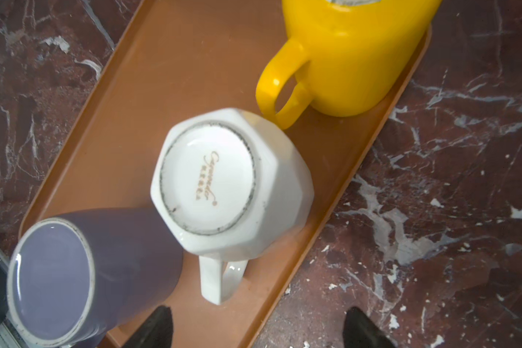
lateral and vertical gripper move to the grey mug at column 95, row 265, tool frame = 9.4cm left, then 2.5cm down.
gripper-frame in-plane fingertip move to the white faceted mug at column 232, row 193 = 0.8cm left, then 3.4cm up.
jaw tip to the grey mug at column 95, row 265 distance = 11.0cm.
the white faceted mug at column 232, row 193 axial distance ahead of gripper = 3.0cm.
